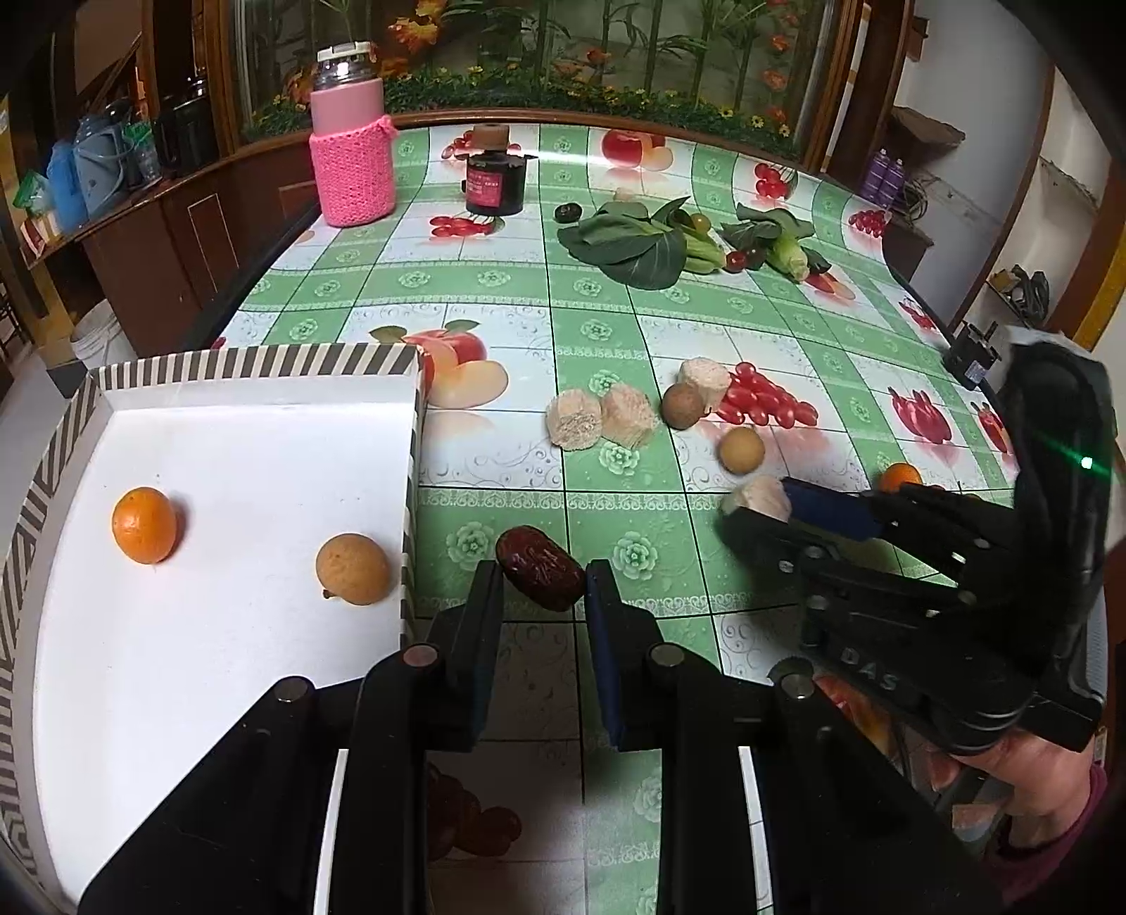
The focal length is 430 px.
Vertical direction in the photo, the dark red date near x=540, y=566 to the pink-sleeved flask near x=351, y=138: up.
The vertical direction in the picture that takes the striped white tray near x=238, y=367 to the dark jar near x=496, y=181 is up.
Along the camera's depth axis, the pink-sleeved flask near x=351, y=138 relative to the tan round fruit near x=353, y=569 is farther.
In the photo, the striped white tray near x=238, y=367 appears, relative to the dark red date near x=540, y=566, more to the left.
